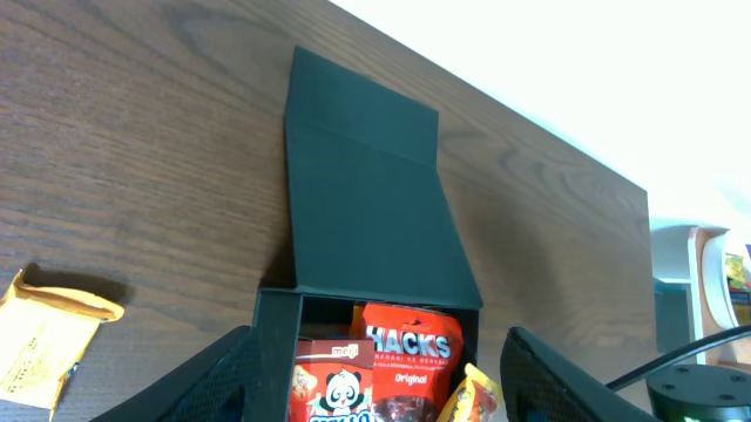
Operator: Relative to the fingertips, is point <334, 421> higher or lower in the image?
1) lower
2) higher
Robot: 1
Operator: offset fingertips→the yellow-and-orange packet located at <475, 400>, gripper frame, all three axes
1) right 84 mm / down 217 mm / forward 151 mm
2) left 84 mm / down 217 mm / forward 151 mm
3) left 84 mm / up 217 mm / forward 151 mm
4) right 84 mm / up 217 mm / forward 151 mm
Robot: 1
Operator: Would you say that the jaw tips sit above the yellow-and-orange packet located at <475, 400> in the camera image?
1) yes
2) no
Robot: 1
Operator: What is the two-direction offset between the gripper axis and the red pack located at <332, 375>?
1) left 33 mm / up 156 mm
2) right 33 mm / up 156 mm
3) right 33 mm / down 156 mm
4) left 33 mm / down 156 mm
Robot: 4
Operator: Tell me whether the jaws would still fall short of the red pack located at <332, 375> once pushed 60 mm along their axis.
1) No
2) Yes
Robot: 2
